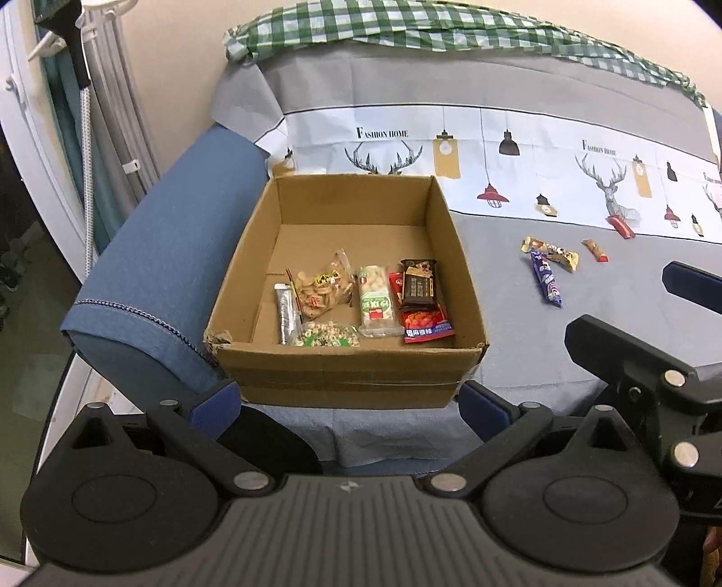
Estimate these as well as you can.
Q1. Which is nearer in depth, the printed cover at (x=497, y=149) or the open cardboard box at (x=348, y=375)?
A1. The open cardboard box.

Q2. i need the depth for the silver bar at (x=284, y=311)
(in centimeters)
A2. Approximately 42.8 cm.

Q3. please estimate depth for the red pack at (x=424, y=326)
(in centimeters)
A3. Approximately 41.1 cm.

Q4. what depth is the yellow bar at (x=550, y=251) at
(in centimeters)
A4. Approximately 53.2 cm.

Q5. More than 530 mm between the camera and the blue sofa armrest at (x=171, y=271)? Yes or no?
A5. No.

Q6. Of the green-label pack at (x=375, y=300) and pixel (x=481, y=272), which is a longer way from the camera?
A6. Pixel (x=481, y=272).

